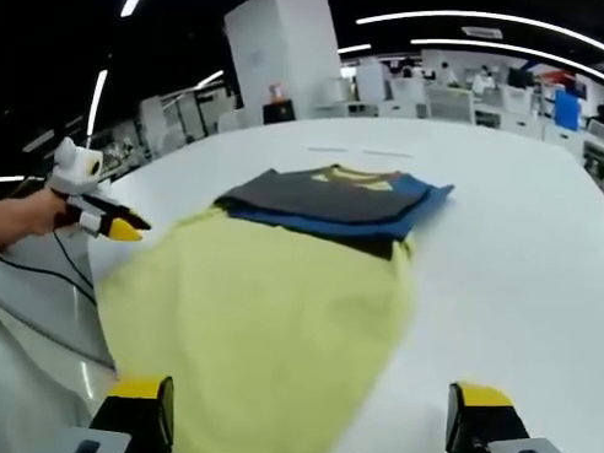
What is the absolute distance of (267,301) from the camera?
0.194 meters

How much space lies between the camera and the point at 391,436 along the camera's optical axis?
0.091 m

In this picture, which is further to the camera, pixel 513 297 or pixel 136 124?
pixel 136 124

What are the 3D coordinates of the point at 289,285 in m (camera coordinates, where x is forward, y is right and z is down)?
(0.206, -0.010, 0.047)

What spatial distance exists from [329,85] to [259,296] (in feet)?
9.830

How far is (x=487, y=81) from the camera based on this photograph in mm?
2911

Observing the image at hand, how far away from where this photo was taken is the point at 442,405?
3.83 inches

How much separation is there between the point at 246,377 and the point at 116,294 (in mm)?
222

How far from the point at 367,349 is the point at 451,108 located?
2.328 meters

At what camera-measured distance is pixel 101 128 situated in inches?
152.98

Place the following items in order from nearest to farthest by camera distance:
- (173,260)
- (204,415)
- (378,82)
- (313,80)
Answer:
(204,415), (173,260), (378,82), (313,80)

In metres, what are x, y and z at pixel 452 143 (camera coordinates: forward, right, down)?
(0.538, 0.360, -0.214)

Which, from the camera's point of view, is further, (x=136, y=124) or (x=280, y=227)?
(x=136, y=124)

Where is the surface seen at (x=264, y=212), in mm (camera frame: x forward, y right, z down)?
(336, -48, -18)

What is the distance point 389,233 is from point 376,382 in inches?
5.29

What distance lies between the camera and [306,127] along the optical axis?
1021 millimetres

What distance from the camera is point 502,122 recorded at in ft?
5.078

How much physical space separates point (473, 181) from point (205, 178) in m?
0.567

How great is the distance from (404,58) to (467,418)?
6.256 meters

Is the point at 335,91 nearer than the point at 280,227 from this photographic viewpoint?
No

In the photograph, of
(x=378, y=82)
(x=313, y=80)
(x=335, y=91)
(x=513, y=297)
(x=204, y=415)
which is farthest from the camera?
(x=313, y=80)

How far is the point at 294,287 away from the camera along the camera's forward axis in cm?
20.2

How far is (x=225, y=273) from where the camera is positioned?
0.782ft
